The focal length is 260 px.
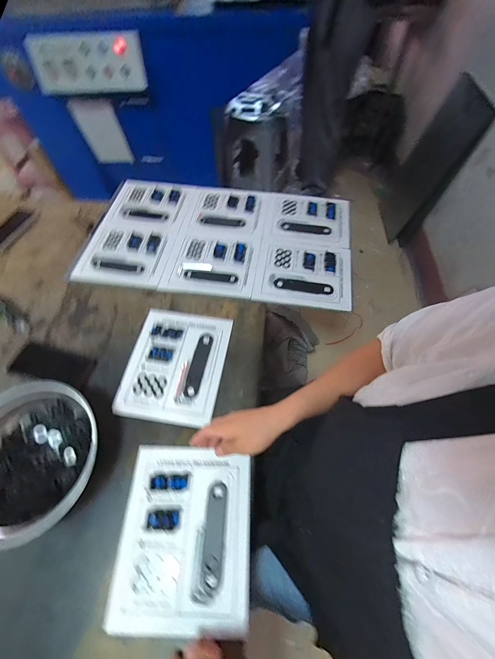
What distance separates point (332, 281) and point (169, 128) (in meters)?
1.372

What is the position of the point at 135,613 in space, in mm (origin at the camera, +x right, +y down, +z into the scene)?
(-153, 387, 361)

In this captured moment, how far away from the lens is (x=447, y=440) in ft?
0.648

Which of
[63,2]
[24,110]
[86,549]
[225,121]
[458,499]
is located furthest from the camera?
[225,121]

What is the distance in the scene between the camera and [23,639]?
0.355m

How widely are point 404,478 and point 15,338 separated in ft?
2.418

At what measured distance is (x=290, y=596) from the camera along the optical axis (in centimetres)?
42.2

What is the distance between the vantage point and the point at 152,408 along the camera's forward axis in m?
0.494

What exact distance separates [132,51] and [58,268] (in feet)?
3.371

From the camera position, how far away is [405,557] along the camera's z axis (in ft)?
0.643

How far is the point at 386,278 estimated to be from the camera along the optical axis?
1.570 meters

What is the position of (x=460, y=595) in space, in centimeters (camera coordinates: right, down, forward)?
(13.0, 16.3, 16.2)

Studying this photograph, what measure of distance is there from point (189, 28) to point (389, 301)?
5.193 ft

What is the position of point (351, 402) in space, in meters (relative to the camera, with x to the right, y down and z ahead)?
(0.118, 0.083, 0.301)

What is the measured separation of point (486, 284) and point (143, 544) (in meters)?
1.454

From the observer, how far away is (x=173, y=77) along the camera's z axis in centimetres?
121.5

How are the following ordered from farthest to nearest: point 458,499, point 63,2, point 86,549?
1. point 63,2
2. point 86,549
3. point 458,499

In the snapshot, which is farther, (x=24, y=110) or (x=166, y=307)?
(x=24, y=110)

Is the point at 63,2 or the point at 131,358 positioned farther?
the point at 63,2

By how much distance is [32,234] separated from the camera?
2.380 ft

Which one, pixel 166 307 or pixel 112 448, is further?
pixel 166 307

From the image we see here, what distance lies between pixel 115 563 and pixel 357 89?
2.818 m

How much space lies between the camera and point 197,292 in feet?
2.031
